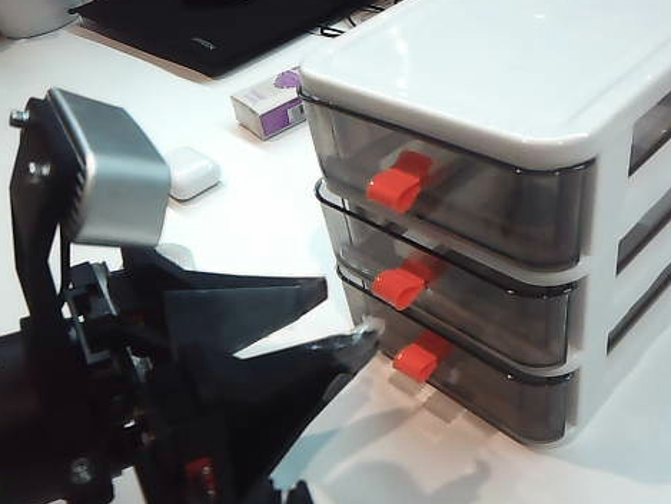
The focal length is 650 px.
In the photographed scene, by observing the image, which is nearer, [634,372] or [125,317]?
[125,317]

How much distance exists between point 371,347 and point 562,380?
77 millimetres

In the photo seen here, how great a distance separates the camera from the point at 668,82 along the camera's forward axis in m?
0.215

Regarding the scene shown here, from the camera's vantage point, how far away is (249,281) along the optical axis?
0.271 metres

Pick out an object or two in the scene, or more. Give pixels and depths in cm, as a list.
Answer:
- drawer (541,186): 20.4 cm

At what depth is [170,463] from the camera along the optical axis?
186mm

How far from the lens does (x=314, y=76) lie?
26.1 cm

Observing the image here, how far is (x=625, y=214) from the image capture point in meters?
0.237

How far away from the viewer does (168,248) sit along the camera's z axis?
0.456 meters

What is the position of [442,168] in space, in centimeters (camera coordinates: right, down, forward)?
(3.9, -3.0, 23.3)

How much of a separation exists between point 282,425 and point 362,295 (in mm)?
112

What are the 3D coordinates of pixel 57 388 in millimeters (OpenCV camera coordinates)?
(-82, 40, 194)

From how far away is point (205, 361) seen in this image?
21.0 cm

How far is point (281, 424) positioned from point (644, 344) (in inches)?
7.63

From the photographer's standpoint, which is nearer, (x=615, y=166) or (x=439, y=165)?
(x=615, y=166)

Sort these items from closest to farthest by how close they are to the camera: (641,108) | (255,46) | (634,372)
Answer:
(641,108)
(634,372)
(255,46)

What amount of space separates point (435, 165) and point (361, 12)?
0.562 m

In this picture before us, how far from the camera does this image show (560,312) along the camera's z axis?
23.3 cm
